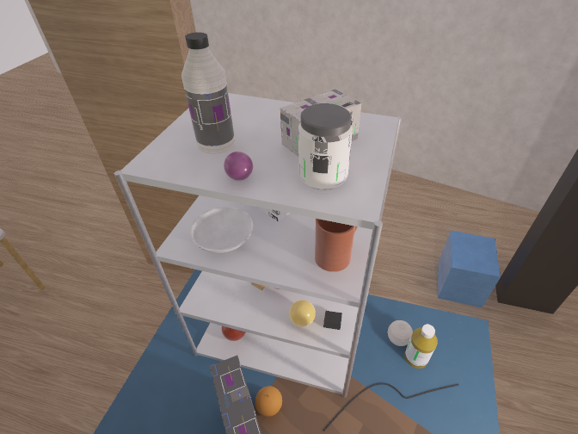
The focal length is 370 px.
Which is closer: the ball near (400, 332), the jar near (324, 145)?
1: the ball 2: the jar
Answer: 2: the jar
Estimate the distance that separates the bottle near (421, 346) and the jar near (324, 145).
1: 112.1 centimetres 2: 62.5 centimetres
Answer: 2: 62.5 centimetres
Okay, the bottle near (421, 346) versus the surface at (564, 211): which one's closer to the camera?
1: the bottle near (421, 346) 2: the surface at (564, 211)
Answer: 1: the bottle near (421, 346)
